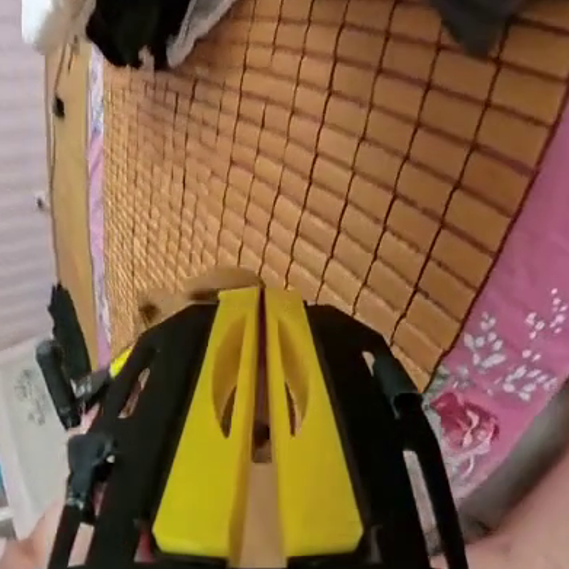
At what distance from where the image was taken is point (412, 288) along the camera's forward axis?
0.27 m

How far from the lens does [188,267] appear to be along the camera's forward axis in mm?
559

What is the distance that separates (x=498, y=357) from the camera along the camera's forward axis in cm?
23.4

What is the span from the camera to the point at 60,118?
3.827 feet

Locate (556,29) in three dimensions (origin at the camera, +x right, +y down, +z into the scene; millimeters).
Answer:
(135, -124, 152)

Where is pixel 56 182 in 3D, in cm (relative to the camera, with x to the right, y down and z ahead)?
(-91.0, -41.4, 144.6)

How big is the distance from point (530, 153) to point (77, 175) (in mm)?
1173

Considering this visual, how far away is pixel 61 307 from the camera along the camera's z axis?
1664 mm

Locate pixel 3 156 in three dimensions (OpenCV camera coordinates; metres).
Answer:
(-1.198, -0.560, 1.448)

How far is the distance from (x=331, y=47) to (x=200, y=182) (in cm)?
26.1

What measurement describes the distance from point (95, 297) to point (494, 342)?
45.46 inches

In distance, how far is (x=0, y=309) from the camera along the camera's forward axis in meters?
1.79

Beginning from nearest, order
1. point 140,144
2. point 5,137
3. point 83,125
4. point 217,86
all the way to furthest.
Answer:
point 217,86 < point 140,144 < point 83,125 < point 5,137

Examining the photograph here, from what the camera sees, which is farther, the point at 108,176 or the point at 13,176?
the point at 13,176

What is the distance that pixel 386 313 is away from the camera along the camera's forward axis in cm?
29.0

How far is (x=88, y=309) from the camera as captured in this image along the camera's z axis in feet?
4.25

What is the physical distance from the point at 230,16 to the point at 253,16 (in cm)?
4.6

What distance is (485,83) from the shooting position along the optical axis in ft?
0.63

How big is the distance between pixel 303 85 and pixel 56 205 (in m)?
1.54

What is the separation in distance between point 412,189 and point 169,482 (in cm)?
23.2

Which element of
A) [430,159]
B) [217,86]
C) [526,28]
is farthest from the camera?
[217,86]

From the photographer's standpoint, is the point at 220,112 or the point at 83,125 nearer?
the point at 220,112

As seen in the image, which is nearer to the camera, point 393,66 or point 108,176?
point 393,66
